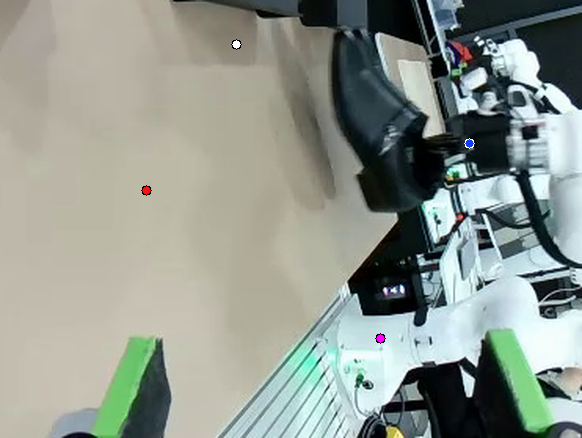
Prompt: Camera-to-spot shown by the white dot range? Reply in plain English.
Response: In camera coordinates, the spot shown by the white dot has a depth of 67.1 cm.

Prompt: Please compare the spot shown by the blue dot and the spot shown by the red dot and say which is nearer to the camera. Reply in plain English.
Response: In the comparison between the spot shown by the blue dot and the spot shown by the red dot, the closer to the camera is the spot shown by the red dot.

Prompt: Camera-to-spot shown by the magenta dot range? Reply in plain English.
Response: Relative to the camera, the spot shown by the magenta dot sits at a depth of 106.4 cm.

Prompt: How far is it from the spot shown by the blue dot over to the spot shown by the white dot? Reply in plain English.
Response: Between the spot shown by the blue dot and the spot shown by the white dot, the distance is 35.3 cm.

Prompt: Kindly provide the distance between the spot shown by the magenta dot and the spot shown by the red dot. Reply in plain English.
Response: The spot shown by the magenta dot and the spot shown by the red dot sit about 70.9 cm from each other.

